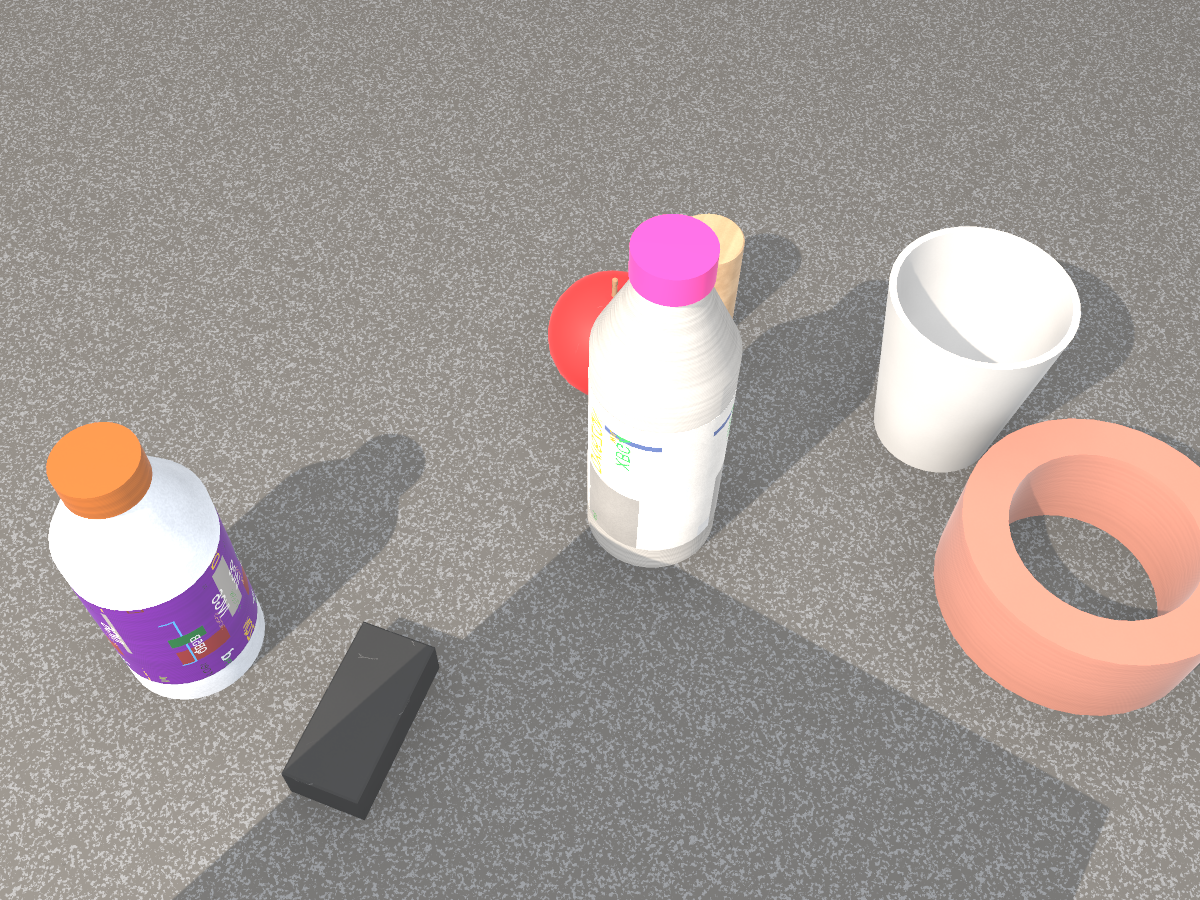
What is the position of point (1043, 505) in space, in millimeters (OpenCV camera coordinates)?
(194, 24, 542)

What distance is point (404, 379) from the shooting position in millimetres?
587

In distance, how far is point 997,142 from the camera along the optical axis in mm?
686

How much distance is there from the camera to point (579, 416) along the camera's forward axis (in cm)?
57.6

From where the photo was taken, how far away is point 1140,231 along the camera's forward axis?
2.130 feet

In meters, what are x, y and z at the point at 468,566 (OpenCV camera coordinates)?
(-0.056, 0.050, 0.531)

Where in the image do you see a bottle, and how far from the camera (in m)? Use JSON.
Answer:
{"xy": [152, 563], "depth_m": 0.419}

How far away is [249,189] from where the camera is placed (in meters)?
0.657

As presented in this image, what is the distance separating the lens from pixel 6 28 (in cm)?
72.9

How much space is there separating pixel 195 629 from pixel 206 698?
0.173ft

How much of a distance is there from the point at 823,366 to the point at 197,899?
14.04 inches

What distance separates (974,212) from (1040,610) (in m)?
0.265

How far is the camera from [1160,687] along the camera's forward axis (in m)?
0.481

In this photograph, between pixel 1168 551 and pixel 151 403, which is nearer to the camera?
pixel 1168 551

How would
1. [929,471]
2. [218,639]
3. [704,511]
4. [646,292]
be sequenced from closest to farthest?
[646,292], [218,639], [704,511], [929,471]

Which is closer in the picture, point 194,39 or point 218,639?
point 218,639

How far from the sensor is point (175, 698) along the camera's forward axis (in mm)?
494

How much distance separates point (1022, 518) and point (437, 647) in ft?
0.860

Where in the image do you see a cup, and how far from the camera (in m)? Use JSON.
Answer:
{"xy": [973, 319], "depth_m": 0.555}
